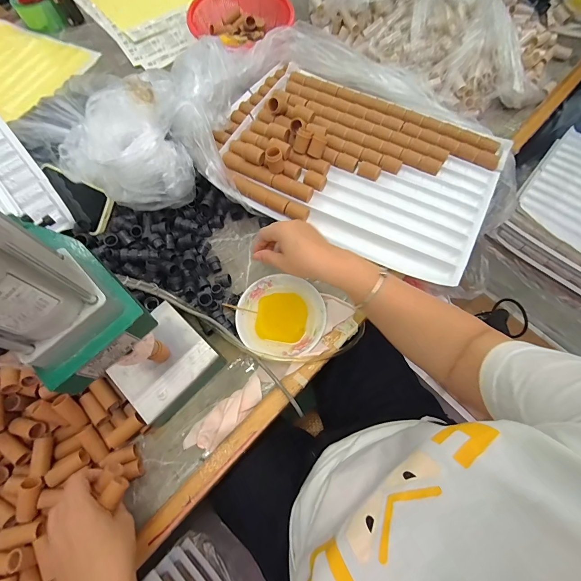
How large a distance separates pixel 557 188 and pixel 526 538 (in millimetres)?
804

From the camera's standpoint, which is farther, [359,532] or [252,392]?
[252,392]

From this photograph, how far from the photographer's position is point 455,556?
19.3 cm

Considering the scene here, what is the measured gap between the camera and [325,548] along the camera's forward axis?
25.6 cm

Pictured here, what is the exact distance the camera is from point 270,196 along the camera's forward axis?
519mm

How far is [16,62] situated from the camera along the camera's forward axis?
2.563 feet

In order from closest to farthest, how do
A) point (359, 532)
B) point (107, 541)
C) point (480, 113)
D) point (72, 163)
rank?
point (359, 532), point (107, 541), point (72, 163), point (480, 113)

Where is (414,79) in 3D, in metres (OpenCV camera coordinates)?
(0.241, -0.411, 0.616)

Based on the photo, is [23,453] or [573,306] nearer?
[23,453]

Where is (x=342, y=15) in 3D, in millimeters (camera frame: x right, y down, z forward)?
(120, -640, 735)

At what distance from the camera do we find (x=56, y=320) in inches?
9.18

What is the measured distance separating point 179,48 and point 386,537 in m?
1.017

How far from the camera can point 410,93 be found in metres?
0.611

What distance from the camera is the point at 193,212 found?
1.844 ft

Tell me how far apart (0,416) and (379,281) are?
0.516m

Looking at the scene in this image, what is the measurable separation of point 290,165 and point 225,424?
40.7cm

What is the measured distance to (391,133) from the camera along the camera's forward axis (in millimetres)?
552

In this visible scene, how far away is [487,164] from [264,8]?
2.177 ft

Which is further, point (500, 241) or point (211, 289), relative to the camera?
point (500, 241)

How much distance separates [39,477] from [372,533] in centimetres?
40.4

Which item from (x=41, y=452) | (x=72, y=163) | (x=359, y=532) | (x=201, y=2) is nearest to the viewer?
(x=359, y=532)

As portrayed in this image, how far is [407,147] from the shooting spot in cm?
54.5

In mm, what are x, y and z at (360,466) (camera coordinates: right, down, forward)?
(81, 202, 363)
